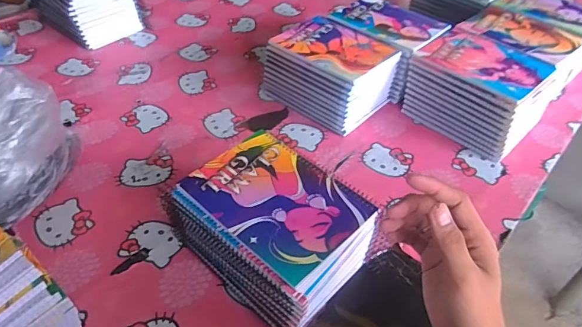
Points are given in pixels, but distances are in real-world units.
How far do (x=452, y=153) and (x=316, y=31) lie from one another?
0.34 metres

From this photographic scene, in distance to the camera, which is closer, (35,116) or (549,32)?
(35,116)

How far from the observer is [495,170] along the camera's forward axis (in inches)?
28.87

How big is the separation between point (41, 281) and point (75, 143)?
0.33m

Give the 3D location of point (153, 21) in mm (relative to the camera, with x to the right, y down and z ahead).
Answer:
(-358, -371, 1081)

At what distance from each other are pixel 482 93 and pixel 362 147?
0.708 feet

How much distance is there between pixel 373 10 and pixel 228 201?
23.48 inches

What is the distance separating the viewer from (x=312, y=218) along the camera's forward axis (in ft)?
1.58

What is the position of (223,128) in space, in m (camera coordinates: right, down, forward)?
(-0.126, -0.065, 0.783)

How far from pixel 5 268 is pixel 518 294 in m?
1.67

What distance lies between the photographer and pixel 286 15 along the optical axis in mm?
1147

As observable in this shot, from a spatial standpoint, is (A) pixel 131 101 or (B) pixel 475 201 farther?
(A) pixel 131 101

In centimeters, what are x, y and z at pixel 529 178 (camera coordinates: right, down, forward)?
(40.0, 2.4, 72.9)

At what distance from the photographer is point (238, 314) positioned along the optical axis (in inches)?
20.67

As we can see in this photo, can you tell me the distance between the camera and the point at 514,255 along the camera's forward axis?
5.507 feet

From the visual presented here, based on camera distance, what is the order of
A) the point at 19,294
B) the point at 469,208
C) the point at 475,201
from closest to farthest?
the point at 469,208 → the point at 19,294 → the point at 475,201

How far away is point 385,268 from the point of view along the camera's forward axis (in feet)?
1.92

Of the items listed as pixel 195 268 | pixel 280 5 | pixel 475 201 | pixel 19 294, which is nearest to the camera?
pixel 19 294

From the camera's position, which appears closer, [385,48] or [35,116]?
[35,116]

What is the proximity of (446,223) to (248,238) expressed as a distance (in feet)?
0.70

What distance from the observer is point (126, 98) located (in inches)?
33.10

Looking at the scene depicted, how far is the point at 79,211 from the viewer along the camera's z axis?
0.63m

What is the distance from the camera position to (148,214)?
631mm
